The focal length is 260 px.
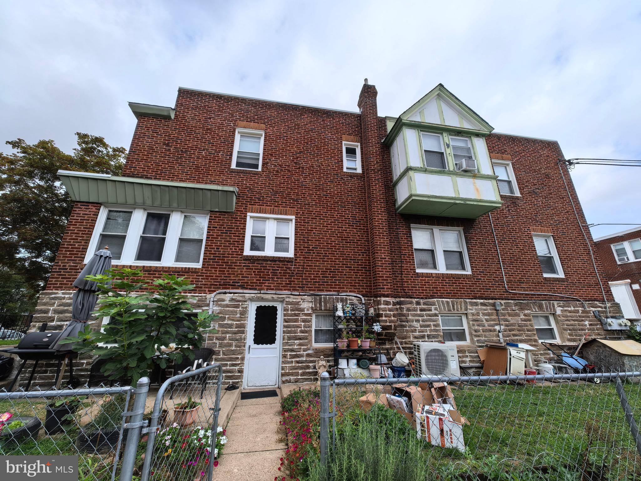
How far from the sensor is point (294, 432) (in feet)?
12.3

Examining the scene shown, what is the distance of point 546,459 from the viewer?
125 inches

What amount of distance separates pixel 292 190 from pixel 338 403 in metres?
6.20

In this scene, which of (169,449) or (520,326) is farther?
(520,326)

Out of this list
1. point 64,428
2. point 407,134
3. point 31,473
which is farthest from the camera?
point 407,134

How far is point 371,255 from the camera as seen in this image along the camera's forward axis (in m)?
8.31

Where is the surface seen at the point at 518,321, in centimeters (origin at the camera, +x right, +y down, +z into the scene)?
(649, 264, 847)

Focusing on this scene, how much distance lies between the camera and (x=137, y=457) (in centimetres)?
328

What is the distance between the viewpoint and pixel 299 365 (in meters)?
7.04

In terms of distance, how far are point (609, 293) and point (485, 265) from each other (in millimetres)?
5005

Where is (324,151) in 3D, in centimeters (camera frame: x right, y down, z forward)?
(14, -321, 933)

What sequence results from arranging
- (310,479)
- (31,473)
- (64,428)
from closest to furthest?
(31,473), (310,479), (64,428)

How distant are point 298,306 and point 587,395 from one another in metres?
7.12

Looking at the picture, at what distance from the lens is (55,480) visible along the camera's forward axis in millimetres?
1838

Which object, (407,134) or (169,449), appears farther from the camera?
(407,134)

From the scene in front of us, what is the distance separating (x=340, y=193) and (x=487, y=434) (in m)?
7.02

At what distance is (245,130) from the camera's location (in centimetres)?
912

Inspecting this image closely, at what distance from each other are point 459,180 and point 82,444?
34.5ft

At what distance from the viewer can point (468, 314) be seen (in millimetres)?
8258

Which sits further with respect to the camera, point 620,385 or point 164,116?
point 164,116

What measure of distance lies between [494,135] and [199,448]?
45.2 ft

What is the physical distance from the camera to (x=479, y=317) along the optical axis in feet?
27.1

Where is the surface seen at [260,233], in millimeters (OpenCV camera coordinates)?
(-1883, -221, 8117)
